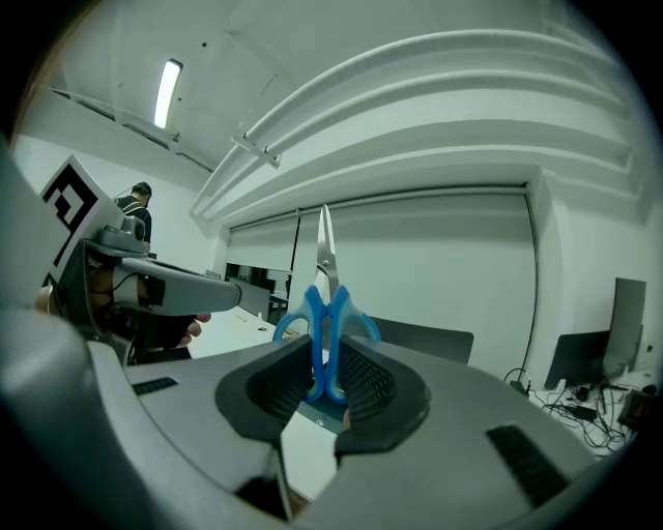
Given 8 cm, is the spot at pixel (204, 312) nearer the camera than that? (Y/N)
N

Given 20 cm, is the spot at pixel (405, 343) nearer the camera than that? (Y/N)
N

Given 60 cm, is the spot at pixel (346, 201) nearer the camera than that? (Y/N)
N

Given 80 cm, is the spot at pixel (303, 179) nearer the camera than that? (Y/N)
N

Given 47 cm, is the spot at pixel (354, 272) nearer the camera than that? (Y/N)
N

